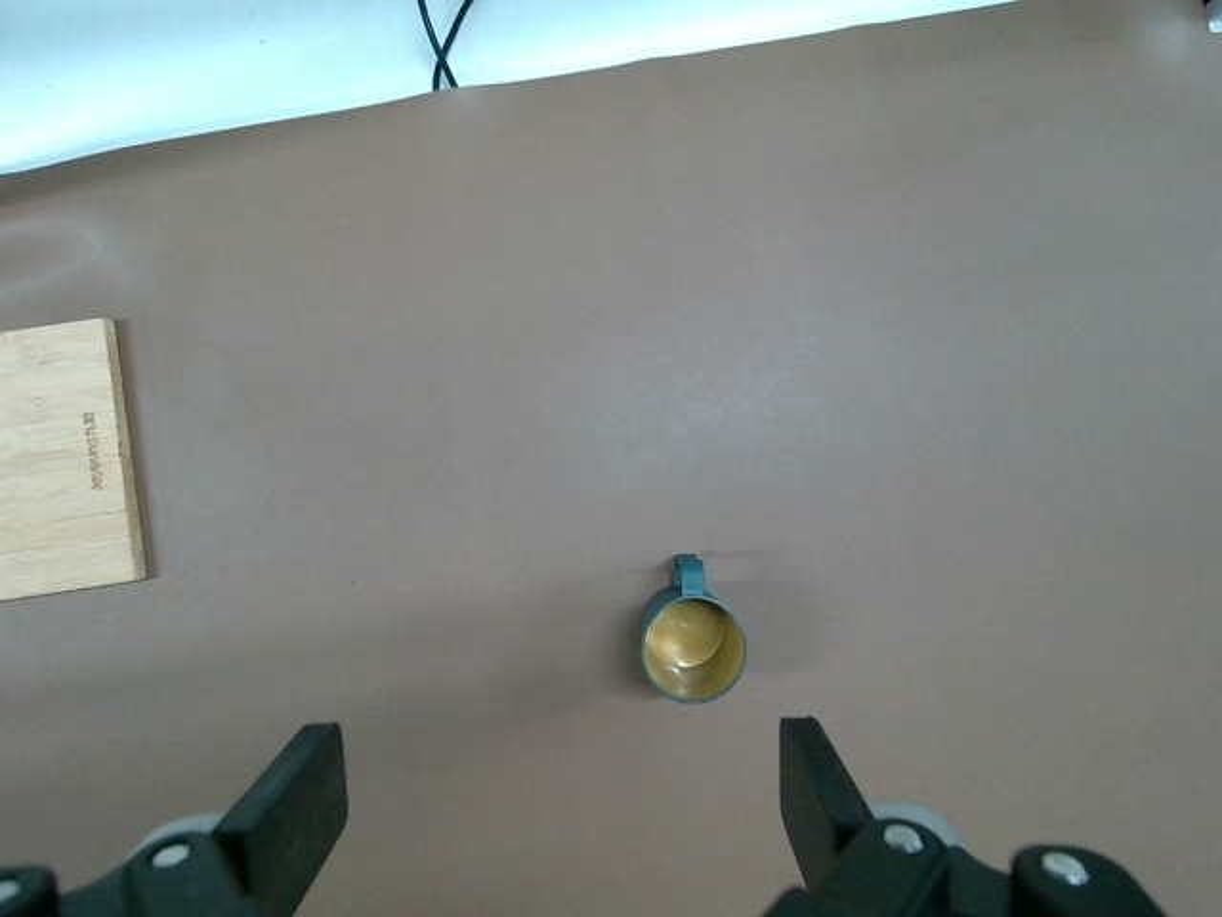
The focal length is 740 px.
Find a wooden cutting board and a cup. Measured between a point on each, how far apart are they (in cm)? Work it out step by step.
Wooden cutting board: pixel (69, 516), depth ~ 65.3 cm
Cup: pixel (694, 640), depth ~ 65.5 cm
Offset in the image plane ~ 56.7 cm
Depth offset = 65.5 - 65.3 = 0.2 cm
Straight-line distance = sqrt(offset in the image plane**2 + depth offset**2) = sqrt(56.7**2 + 0.2**2) = 56.7 cm
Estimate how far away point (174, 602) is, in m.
0.67
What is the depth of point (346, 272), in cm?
67.2
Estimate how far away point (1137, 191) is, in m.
0.66
